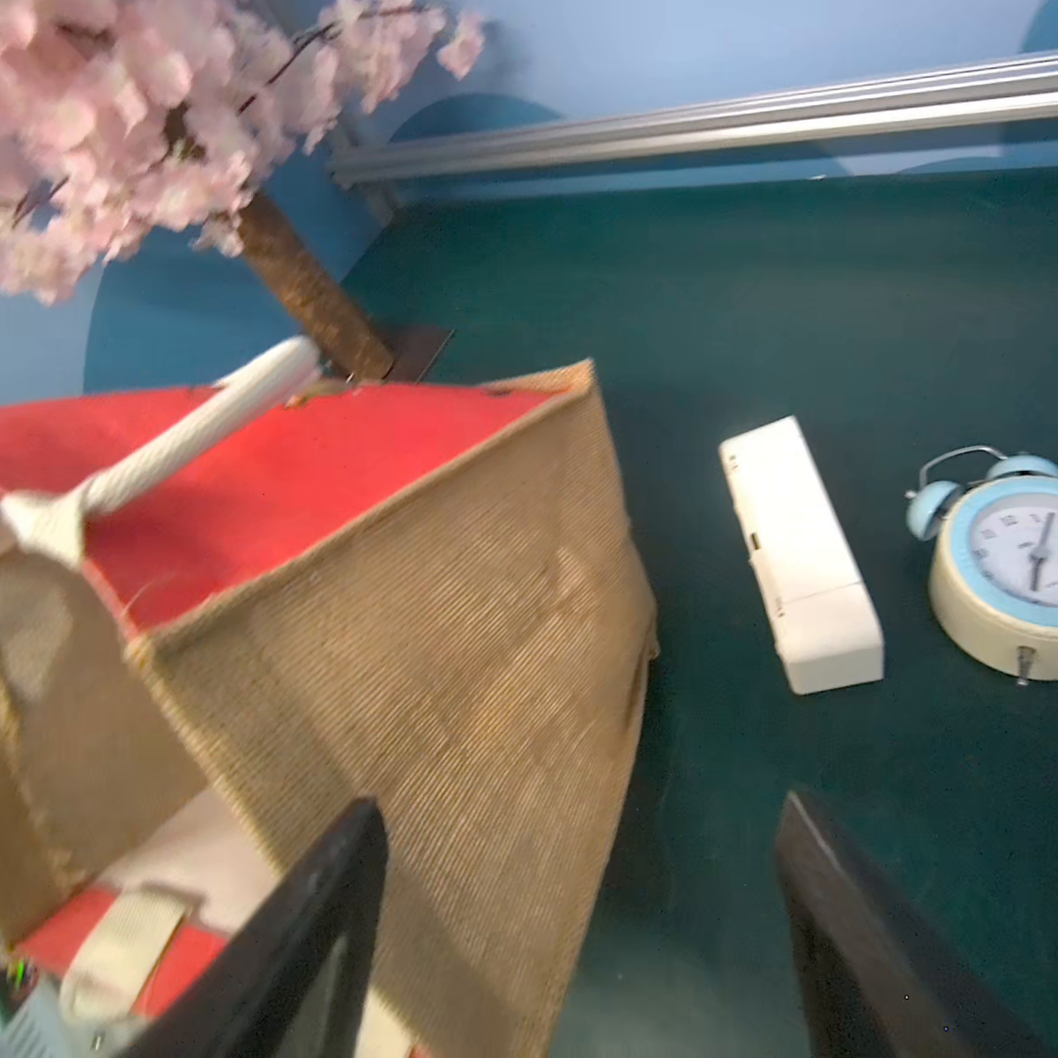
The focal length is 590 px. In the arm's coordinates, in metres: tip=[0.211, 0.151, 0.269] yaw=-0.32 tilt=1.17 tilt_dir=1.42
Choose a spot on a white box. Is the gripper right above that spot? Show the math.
White box: at (813, 589)
Going straight down, the gripper lands at: (760, 972)
Offset right in the image ≈ 0.065 m
Offset up in the image ≈ 0.147 m
Image right, in the arm's axes = (cos(yaw), sin(yaw)) = (cos(-0.32), sin(-0.32)) = (0.949, -0.315)
Image up, in the arm's axes = (-sin(yaw), cos(yaw)) = (0.315, 0.949)
Move = offset right × image right + offset up × image up = 0.065 × (0.949, -0.315) + 0.147 × (0.315, 0.949) = (0.108, 0.119) m
Target = tip + move = (0.211, 0.151) + (0.108, 0.119) = (0.319, 0.270) m
Length of the move = √(0.108² + 0.119²) = 0.161 m
Lined up (within 0.02 m)? 0.161 ≥ 0.02, so no
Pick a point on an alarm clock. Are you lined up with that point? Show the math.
Alarm clock: at (1042, 582)
Going straight down, the gripper lands at: (760, 972)
Offset right in the image ≈ 0.166 m
Offset up in the image ≈ 0.137 m
Image right, in the arm's axes = (cos(yaw), sin(yaw)) = (cos(-0.32), sin(-0.32)) = (0.949, -0.315)
Image up, in the arm's axes = (-sin(yaw), cos(yaw)) = (0.315, 0.949)
Move = offset right × image right + offset up × image up = 0.166 × (0.949, -0.315) + 0.137 × (0.315, 0.949) = (0.201, 0.078) m
Target = tip + move = (0.211, 0.151) + (0.201, 0.078) = (0.412, 0.229) m
Length of the move = √(0.201² + 0.078²) = 0.216 m
Lined up (within 0.02 m)? 0.216 ≥ 0.02, so no
